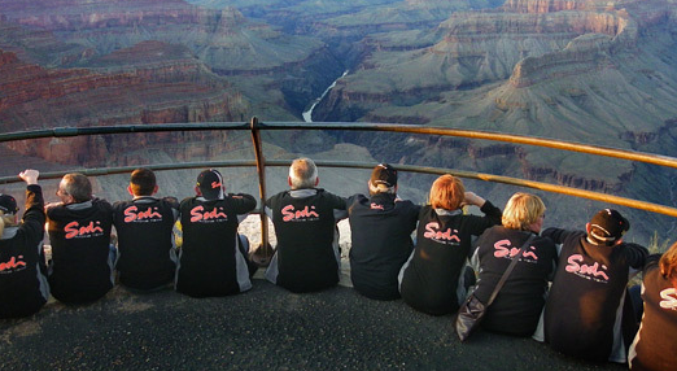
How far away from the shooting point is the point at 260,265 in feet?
18.4

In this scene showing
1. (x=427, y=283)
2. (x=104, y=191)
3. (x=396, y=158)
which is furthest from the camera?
(x=396, y=158)

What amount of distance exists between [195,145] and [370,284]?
53.8 meters

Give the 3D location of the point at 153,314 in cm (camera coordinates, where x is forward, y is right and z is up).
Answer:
(467, -151, -106)

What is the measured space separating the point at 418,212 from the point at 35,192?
328cm

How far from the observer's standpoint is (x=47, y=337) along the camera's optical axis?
14.2 feet

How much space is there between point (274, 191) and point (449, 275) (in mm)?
42616

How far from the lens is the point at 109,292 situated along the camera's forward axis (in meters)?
5.00

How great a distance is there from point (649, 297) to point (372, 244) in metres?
2.11

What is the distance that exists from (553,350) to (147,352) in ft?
9.73

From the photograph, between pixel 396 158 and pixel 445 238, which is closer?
pixel 445 238

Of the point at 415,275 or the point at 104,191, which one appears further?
the point at 104,191

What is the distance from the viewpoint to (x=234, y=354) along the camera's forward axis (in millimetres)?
4144

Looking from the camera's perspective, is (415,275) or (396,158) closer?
(415,275)

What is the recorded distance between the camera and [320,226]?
204 inches

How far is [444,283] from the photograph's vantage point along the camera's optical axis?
4.67 metres

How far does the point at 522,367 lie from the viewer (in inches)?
160

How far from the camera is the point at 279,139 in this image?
6955 cm

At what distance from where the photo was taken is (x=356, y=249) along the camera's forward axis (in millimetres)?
5150

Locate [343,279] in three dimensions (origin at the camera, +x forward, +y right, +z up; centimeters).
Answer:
(534, 4, -87)

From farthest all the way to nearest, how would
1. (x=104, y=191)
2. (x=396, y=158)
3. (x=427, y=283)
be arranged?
1. (x=396, y=158)
2. (x=104, y=191)
3. (x=427, y=283)

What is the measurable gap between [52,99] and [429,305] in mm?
53359

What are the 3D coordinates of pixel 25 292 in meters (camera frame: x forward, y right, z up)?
(4.53, -2.51, -0.86)
